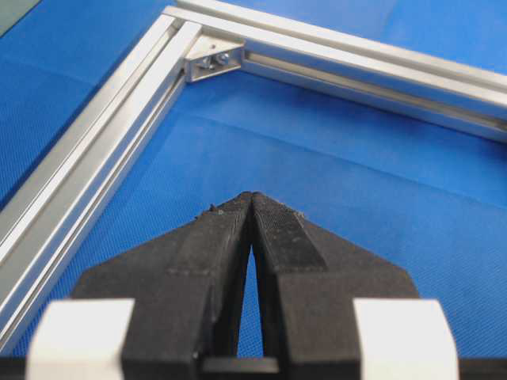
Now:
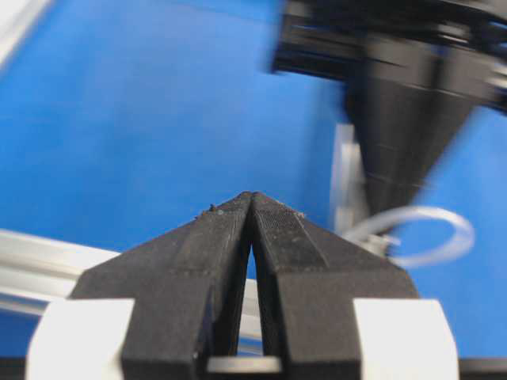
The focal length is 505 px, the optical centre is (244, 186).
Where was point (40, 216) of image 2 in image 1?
out of view
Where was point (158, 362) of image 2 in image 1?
on the gripper
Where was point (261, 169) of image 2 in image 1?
out of view
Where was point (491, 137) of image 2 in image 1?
out of view
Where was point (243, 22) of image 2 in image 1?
[410, 178]
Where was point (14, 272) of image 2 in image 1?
out of view
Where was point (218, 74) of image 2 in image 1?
hidden
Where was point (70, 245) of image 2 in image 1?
out of view
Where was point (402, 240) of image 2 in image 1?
out of view
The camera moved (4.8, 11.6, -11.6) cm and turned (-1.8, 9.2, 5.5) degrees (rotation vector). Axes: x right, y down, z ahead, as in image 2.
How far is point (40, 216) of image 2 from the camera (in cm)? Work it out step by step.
In image 1: out of view, so can't triangulate
Depth by eye ≈ 28.5 cm
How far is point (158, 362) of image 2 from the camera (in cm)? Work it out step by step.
In image 1: it moves with the camera, so can't triangulate
Depth by eye ≈ 6.1 cm
